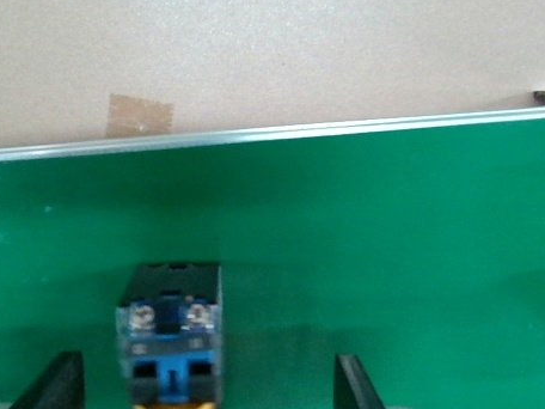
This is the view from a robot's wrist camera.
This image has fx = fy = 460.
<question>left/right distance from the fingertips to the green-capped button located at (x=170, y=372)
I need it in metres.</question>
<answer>0.010 left</answer>
